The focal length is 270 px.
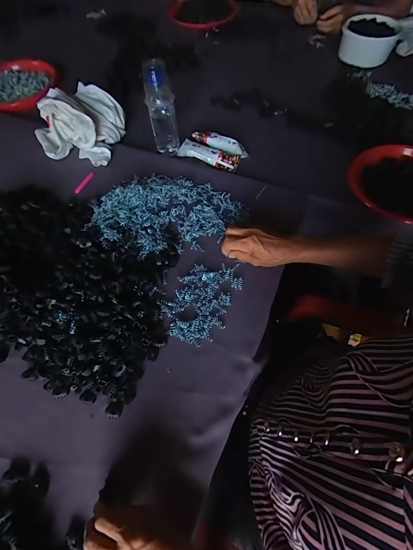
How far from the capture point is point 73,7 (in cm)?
115.3

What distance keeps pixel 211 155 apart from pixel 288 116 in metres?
0.27

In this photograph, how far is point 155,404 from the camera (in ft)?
1.26

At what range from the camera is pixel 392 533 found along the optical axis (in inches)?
6.29

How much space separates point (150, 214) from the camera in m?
0.55

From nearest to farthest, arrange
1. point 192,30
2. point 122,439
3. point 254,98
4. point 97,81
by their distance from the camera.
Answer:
point 122,439 → point 254,98 → point 192,30 → point 97,81

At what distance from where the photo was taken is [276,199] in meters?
0.59

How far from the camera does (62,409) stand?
38.2cm

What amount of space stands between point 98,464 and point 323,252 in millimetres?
449

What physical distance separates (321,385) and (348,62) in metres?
1.02

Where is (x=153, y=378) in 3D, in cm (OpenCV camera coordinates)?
(-8.0, 15.7, 40.1)

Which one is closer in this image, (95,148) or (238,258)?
(238,258)

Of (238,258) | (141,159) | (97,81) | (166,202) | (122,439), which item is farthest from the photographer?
(97,81)

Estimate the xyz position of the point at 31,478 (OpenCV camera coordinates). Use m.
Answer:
(-0.228, 0.265, 0.342)

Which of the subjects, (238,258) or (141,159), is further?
(141,159)

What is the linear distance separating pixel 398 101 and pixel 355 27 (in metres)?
0.28

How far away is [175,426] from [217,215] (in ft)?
1.27

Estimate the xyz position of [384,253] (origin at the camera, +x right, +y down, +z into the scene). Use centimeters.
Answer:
(26.1, -3.1, 39.3)

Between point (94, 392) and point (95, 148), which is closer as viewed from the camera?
point (94, 392)

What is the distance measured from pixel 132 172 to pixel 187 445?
1.834 feet

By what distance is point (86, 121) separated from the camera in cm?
59.5

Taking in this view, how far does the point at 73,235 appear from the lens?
52.0 cm

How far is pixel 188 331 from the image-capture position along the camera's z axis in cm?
43.4
